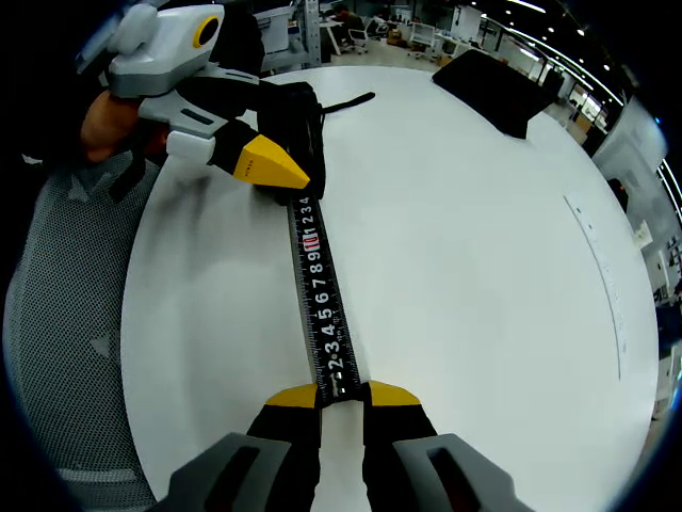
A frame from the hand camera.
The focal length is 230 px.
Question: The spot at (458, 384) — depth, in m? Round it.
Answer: Around 0.12 m.

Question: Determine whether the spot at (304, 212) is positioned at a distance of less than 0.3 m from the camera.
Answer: Yes

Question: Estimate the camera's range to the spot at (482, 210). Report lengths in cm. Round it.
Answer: The spot at (482, 210) sits about 17 cm away.

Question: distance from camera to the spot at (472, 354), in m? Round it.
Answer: Its depth is about 0.13 m.

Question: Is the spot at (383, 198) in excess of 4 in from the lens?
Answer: Yes

